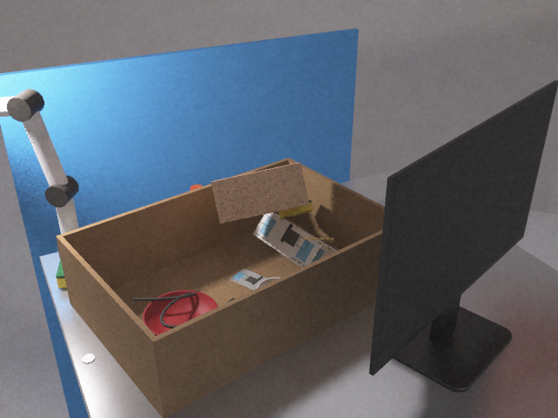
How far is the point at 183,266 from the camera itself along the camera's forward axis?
142.3cm

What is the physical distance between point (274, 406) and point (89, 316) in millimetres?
417

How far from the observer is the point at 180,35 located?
3.858 metres

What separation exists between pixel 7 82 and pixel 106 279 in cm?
58.3

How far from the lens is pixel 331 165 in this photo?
2.108 meters

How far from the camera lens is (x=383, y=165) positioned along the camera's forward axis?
3.785 m

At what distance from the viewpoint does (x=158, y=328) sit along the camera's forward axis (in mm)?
1222

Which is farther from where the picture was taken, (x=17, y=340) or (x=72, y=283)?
(x=17, y=340)

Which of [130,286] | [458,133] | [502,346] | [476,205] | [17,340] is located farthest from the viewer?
[458,133]

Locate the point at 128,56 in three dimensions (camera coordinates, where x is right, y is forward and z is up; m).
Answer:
(-0.993, 4.063, 1.011)

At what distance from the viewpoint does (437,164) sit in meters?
0.874

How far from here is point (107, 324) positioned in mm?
1126

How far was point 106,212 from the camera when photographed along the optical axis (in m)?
1.796

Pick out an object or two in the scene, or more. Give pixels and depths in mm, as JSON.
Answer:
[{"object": "card", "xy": [248, 279], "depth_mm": 1380}, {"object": "monitor", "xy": [455, 243], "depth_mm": 1029}]

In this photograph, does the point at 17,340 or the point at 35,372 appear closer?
the point at 35,372

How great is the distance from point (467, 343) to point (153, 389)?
59.6cm

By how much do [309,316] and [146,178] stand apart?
2.695ft

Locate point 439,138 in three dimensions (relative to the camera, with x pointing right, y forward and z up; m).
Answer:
(0.937, 3.583, 0.409)
